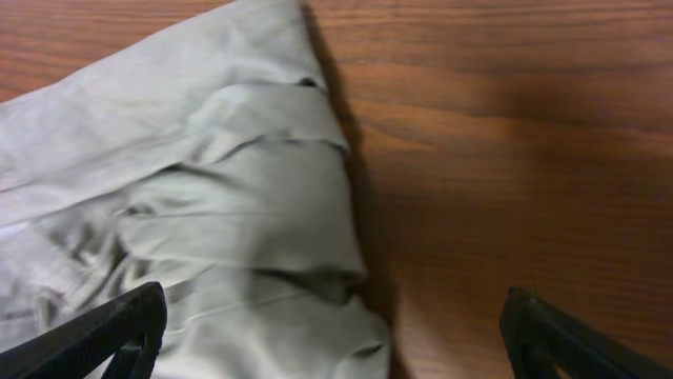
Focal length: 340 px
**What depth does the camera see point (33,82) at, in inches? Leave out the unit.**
9.8

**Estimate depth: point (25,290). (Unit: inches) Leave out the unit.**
8.1

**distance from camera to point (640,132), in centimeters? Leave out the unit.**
15.8

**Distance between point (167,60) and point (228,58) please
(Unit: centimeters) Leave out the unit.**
4.4

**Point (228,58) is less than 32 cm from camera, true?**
Yes.

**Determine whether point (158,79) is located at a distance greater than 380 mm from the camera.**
No.

